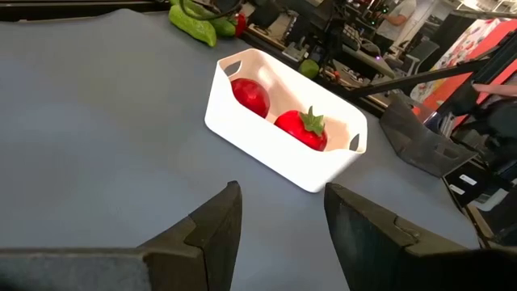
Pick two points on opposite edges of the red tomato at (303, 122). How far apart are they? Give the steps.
True span ≈ 6.0 cm
Edges: (287, 112), (326, 137)
Span in the image = √((326 − 287)² + (137 − 112)²) = 46 px
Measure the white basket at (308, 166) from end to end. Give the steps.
True span ≈ 17.7 cm
Edges: (214, 76), (351, 162)
Span in the image = √((351 − 214)² + (162 − 76)²) = 162 px
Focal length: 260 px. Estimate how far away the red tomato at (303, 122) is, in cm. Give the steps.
Depth = focal length × true span / span in the image = 260 × 6.0 / 46 = 33.9 cm
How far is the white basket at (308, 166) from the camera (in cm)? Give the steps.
Depth = focal length × true span / span in the image = 260 × 17.7 / 162 = 28.4 cm
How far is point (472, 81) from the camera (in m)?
0.590
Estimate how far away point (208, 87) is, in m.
0.400
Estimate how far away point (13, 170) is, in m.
0.187
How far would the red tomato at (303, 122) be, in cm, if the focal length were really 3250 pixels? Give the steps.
Depth = focal length × true span / span in the image = 3250 × 6.0 / 46 = 423.9 cm
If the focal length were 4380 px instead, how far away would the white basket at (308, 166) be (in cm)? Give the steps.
Depth = focal length × true span / span in the image = 4380 × 17.7 / 162 = 478.6 cm
